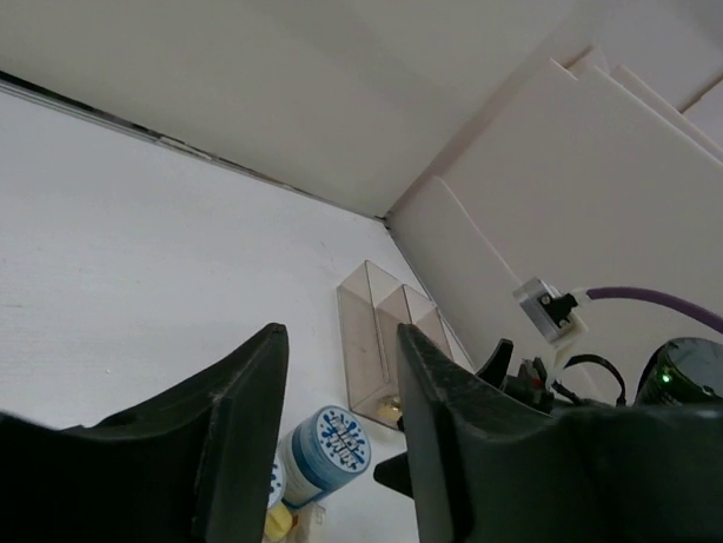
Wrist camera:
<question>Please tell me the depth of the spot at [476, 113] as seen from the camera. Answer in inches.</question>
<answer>It's roughly 38.0 in from the lens.</answer>
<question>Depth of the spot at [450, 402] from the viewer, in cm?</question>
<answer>It's 8.1 cm away.</answer>
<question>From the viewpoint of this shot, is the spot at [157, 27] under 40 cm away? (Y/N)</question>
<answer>N</answer>
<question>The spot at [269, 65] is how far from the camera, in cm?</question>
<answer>It's 65.2 cm away.</answer>
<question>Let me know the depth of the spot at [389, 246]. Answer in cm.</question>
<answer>I'd say 96.8 cm.</answer>
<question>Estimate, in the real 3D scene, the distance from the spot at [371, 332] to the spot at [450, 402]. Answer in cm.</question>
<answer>~54.9 cm</answer>
